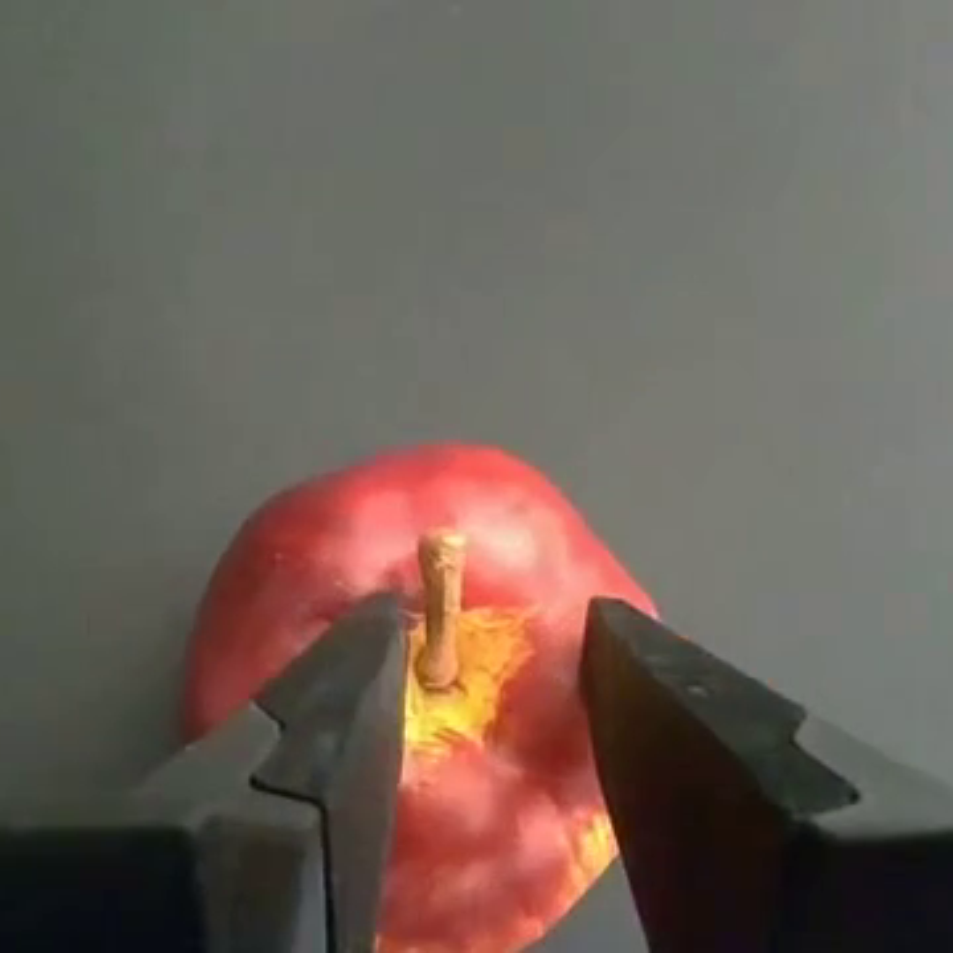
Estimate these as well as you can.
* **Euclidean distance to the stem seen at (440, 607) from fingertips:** 1.1 centimeters
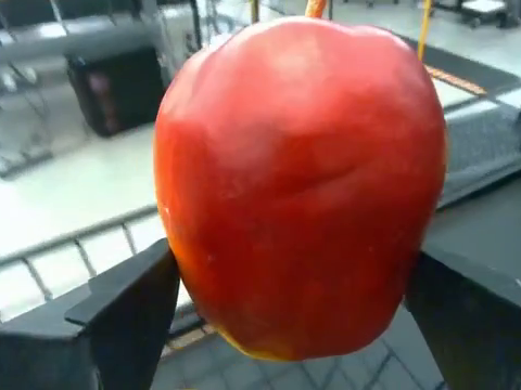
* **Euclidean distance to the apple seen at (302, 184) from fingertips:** 4.9 centimeters
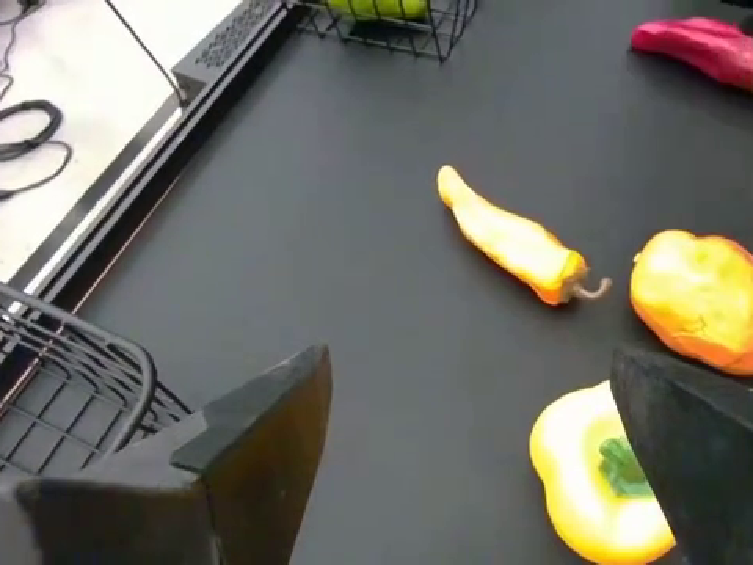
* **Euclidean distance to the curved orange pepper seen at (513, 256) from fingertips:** 21.0 centimeters
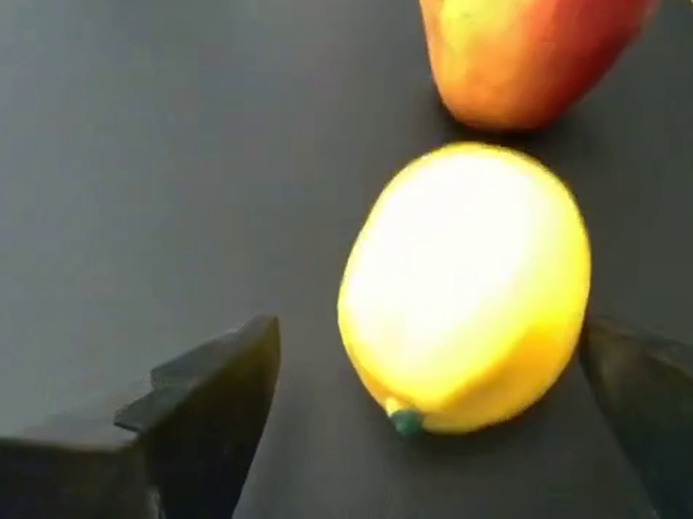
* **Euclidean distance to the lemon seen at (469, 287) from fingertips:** 2.5 centimeters
